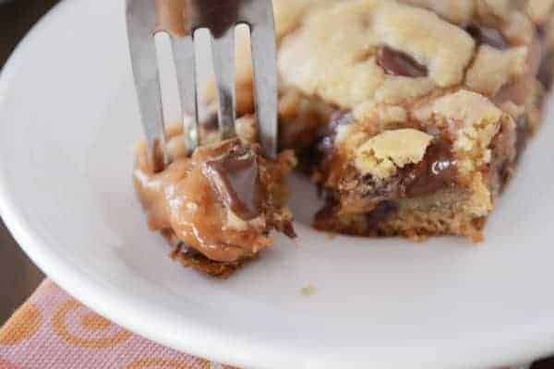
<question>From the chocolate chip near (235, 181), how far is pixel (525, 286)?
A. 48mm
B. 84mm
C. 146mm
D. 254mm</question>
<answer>A. 48mm</answer>
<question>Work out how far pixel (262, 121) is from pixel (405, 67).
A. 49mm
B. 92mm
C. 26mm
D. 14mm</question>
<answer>C. 26mm</answer>
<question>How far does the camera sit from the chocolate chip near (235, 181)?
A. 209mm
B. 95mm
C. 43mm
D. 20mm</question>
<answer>A. 209mm</answer>
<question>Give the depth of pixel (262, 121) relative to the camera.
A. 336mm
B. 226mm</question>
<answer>B. 226mm</answer>
